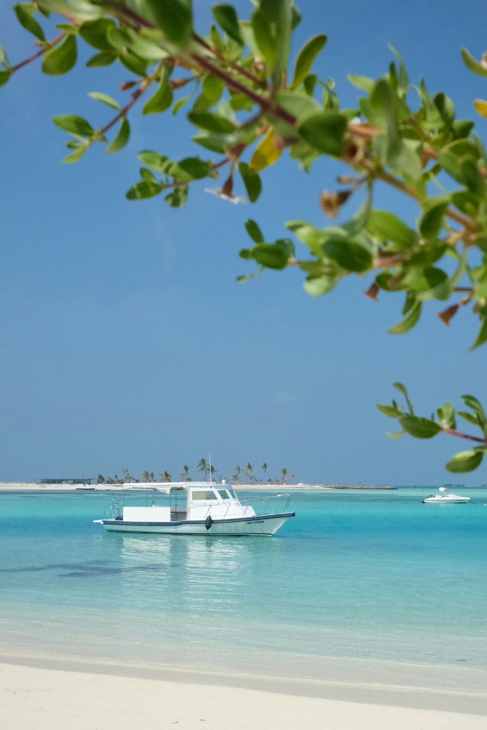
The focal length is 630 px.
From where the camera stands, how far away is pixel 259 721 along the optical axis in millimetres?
8450

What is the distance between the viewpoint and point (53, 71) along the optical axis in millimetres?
1125

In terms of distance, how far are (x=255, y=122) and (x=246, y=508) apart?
3323 cm

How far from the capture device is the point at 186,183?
1247 millimetres

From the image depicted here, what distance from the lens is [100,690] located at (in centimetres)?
956

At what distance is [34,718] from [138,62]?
9.16m

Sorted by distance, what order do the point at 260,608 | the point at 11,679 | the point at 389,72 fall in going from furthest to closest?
the point at 260,608 > the point at 11,679 > the point at 389,72

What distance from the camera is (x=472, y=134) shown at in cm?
82

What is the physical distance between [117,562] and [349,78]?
26659 millimetres

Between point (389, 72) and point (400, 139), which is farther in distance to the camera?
point (389, 72)

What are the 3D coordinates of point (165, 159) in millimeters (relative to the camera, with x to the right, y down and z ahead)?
(-150, -395, 1218)

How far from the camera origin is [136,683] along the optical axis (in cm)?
1012

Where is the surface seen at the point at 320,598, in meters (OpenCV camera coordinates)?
(2.24, 6.80, 18.50)

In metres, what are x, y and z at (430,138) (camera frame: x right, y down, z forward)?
(0.31, -0.38, 1.05)

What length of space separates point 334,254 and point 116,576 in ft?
75.6

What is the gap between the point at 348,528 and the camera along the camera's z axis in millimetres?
46484

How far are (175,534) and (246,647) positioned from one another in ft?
70.2

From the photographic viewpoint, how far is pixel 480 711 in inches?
371

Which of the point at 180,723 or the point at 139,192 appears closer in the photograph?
the point at 139,192

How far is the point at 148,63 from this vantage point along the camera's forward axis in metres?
1.06

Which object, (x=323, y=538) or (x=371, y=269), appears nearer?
(x=371, y=269)

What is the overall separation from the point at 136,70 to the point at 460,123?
0.56 metres

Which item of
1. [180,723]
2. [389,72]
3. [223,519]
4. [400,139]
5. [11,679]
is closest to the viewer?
[400,139]
